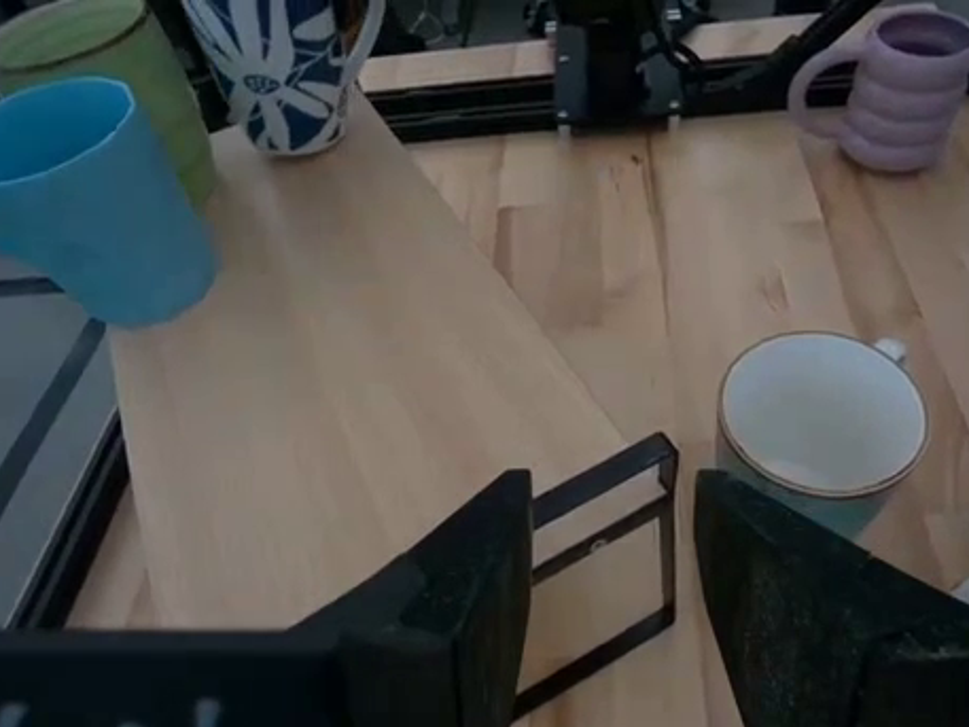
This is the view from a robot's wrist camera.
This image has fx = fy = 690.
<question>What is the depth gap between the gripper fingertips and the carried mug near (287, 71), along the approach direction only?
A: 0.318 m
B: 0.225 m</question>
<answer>A: 0.318 m</answer>
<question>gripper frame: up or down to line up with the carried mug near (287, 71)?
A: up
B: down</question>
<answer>A: up</answer>
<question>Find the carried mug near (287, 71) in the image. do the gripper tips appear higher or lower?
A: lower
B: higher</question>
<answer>A: lower</answer>
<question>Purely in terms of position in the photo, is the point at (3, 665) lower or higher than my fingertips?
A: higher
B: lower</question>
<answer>B: lower</answer>
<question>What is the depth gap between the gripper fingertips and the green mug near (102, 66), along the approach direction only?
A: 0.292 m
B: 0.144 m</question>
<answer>A: 0.292 m</answer>
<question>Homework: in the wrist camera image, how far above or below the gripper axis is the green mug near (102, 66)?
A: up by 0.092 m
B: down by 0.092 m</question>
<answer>A: up by 0.092 m</answer>
